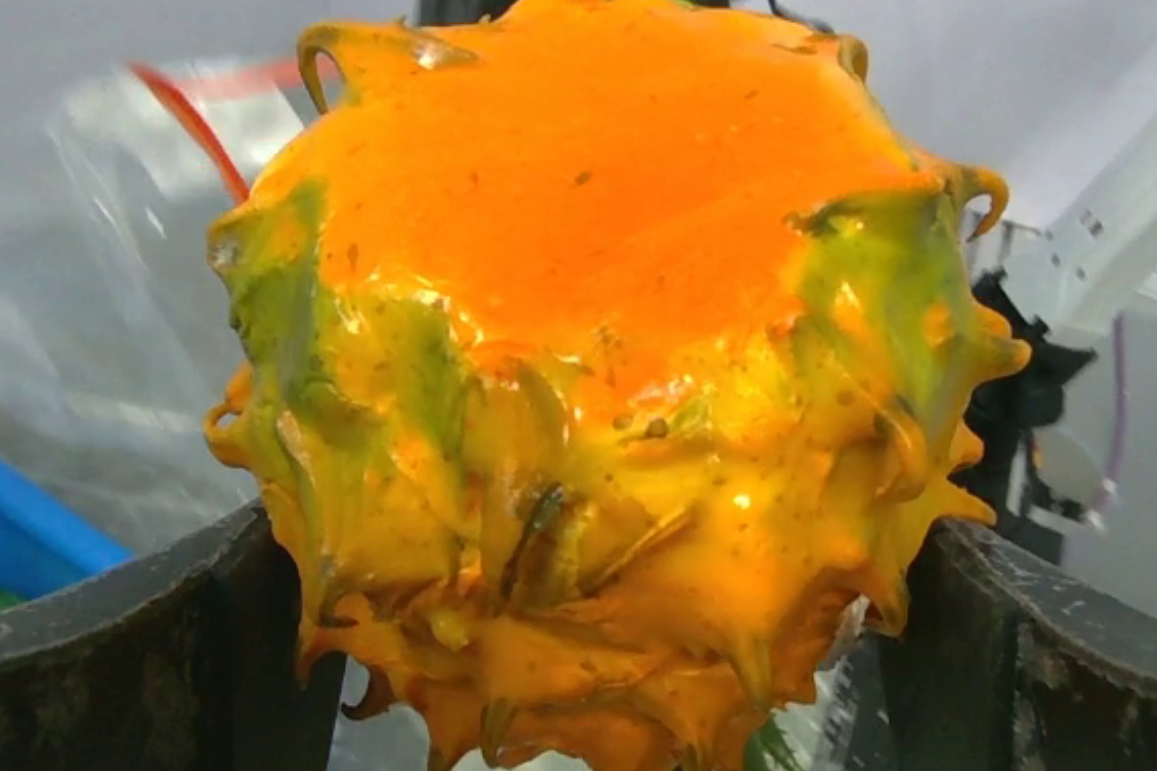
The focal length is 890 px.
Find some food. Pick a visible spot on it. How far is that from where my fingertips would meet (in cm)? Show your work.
Where the fingertips would meet: at (624, 475), depth ~ 14.9 cm
Food: at (622, 344), depth ~ 7.4 cm
Forward = object depth - fingertip depth = 7.4 - 14.9 = -7.5 cm
Right of the fingertips ~ 0.3 cm
Down from the fingertips ~ -2.0 cm
Straight-line distance = sqrt(forward**2 + right**2 + down**2) = sqrt((-7.5)**2 + 0.3**2 + (-2.0)**2) = 7.8 cm
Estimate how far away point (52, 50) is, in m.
0.673
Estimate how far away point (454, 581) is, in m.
0.079
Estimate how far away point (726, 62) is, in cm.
9.2
